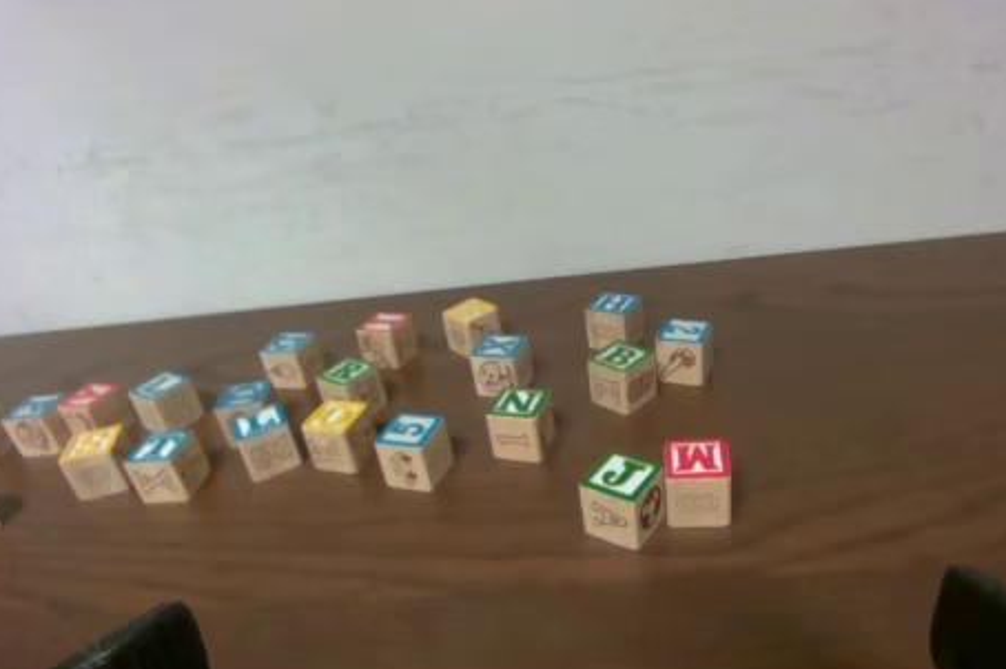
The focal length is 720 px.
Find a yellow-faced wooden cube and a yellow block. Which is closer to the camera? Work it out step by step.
Yellow-faced wooden cube: pixel (473, 317), depth ≈ 50.3 cm
Yellow block: pixel (335, 417), depth ≈ 41.2 cm
Comparison: 41.2 < 50.3
Closer to the camera: yellow block
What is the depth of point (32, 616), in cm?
35.0
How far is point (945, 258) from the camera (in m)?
0.551
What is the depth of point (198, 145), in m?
0.576
